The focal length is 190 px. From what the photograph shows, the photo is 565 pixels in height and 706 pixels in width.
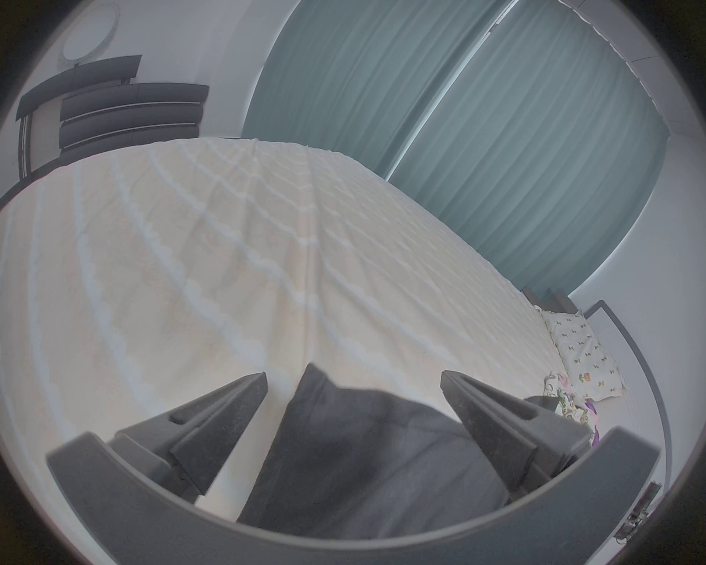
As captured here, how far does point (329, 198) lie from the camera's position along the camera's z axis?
1.320 ft

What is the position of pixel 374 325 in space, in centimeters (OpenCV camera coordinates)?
(2.5, 4.9, 21.4)

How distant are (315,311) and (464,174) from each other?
4.580ft

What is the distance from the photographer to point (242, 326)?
141 millimetres

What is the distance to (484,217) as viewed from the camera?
3.738 ft

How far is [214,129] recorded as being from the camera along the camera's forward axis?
1.214 metres

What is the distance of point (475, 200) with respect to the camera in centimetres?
111.1

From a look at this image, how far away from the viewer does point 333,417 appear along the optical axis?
113 mm

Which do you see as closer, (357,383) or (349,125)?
(357,383)

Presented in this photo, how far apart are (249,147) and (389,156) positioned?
107.5 cm

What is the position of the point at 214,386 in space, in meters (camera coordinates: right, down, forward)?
(-0.094, 0.071, 0.103)

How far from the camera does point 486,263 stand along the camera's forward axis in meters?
0.904

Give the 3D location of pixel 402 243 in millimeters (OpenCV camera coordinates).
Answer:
(117, -90, 430)

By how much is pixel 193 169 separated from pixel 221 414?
39.8cm

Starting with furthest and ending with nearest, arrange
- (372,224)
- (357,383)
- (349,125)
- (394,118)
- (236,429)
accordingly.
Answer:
1. (349,125)
2. (394,118)
3. (372,224)
4. (357,383)
5. (236,429)

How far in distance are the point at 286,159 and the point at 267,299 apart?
1.588 ft

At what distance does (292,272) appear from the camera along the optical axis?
0.205 m

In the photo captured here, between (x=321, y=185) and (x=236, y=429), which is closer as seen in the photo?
(x=236, y=429)

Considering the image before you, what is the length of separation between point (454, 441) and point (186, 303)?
28.0cm

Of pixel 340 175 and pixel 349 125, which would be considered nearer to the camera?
pixel 340 175

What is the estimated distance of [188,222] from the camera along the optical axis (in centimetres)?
17.8

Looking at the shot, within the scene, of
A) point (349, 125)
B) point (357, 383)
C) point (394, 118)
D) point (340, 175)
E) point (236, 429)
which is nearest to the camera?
point (236, 429)

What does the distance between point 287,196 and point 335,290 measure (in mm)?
214
